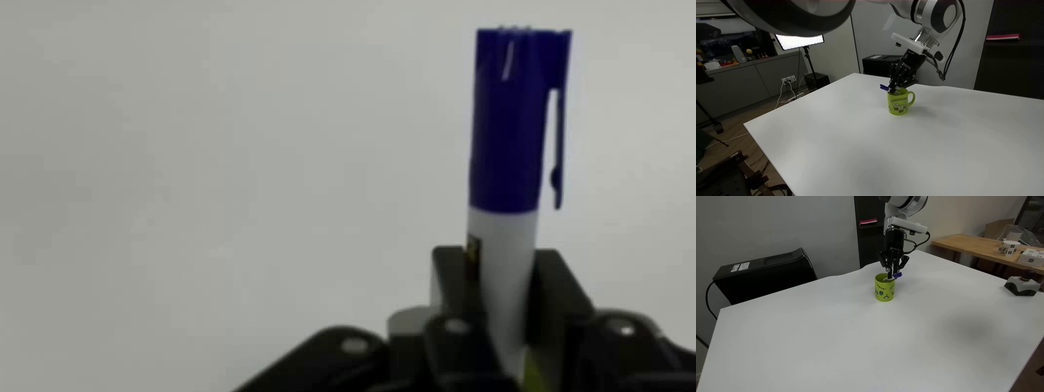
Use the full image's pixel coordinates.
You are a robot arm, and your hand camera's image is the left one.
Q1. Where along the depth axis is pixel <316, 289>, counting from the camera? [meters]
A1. 0.274 m

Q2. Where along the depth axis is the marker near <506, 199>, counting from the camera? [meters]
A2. 0.153 m

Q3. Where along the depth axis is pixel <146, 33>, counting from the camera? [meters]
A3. 0.290 m

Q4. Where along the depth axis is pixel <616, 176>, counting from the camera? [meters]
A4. 0.332 m

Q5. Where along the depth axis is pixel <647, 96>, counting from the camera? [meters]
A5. 0.354 m

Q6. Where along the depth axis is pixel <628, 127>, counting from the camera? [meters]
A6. 0.345 m

